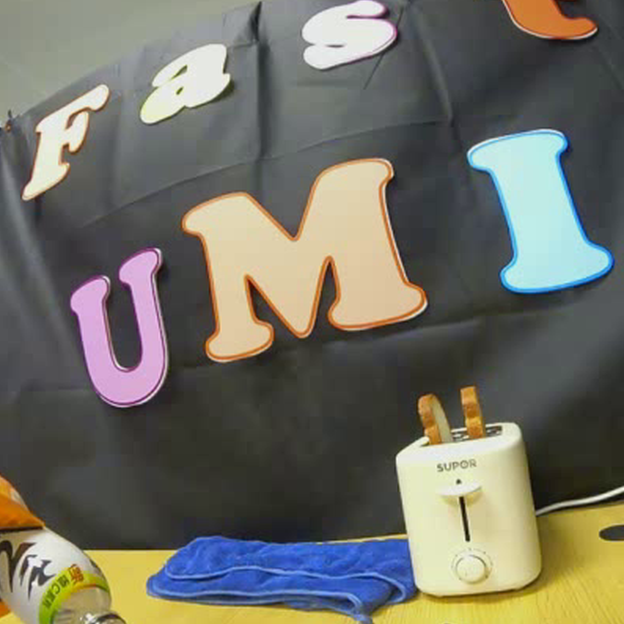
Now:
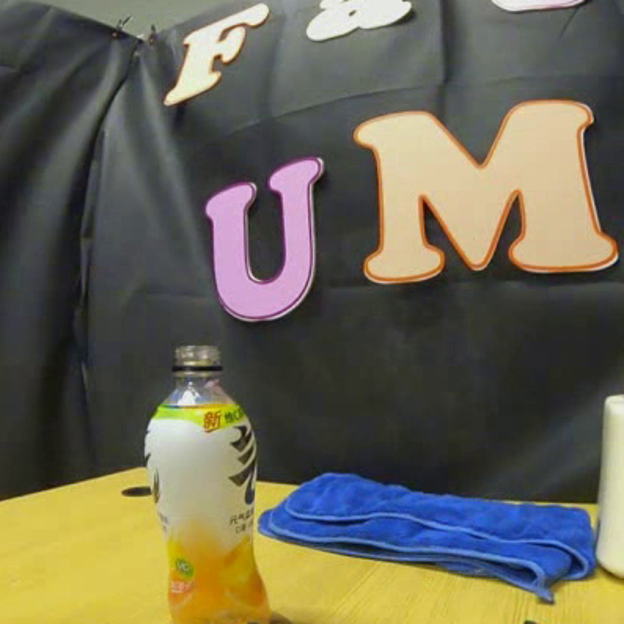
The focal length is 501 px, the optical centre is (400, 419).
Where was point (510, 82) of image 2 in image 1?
[318, 147]
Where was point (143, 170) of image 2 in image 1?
[11, 268]
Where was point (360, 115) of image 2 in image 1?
[188, 202]
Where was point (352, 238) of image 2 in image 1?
[195, 321]
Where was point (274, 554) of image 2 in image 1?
[156, 611]
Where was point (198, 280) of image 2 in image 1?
[73, 373]
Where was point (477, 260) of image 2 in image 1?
[301, 328]
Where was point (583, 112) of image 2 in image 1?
[384, 167]
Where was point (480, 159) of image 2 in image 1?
[293, 232]
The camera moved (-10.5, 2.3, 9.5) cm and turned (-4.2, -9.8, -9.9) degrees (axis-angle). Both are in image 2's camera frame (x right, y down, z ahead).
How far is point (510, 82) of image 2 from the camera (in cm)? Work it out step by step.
Match in image 1: (318, 147)
Lens distortion: too large to triangulate
Depth by eye ≈ 66.3 cm
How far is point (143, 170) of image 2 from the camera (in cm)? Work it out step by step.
Match in image 1: (11, 268)
Lens distortion: too large to triangulate
Depth by eye ≈ 93.3 cm
